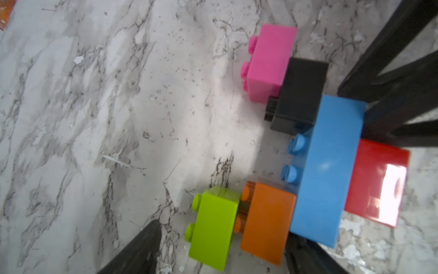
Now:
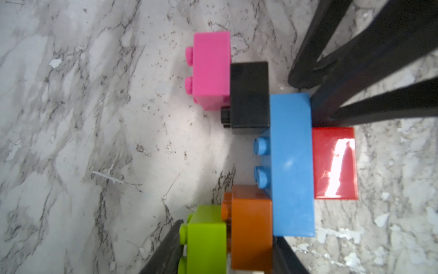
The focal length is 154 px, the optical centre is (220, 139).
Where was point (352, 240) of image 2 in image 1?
[351, 231]
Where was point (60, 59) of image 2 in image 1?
[82, 56]
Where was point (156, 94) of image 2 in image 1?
[163, 86]
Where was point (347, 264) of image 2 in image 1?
[345, 256]
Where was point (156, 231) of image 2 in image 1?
[156, 213]
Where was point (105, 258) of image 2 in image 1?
[109, 236]
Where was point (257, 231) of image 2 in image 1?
moved
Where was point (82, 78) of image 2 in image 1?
[99, 72]
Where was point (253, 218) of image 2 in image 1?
moved
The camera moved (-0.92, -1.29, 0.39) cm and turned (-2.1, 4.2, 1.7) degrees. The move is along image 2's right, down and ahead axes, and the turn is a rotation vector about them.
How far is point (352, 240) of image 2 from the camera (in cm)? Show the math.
Same point in image 1: (351, 231)
Lens distortion: small, but non-square pixels can throw off triangulation
Depth ~ 9.7 cm
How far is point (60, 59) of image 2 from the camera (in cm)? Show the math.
Same point in image 1: (82, 56)
Lens distortion: small, but non-square pixels can throw off triangulation
Depth ~ 14.1 cm
